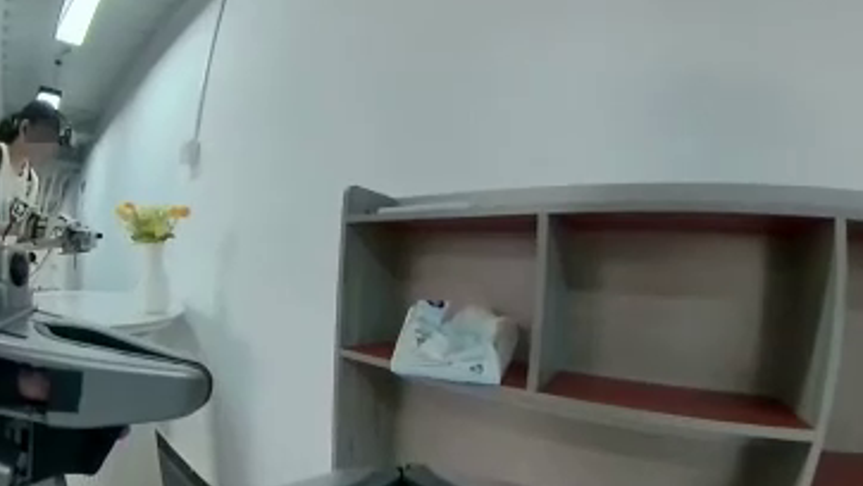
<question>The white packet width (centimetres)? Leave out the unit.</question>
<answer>14.3</answer>
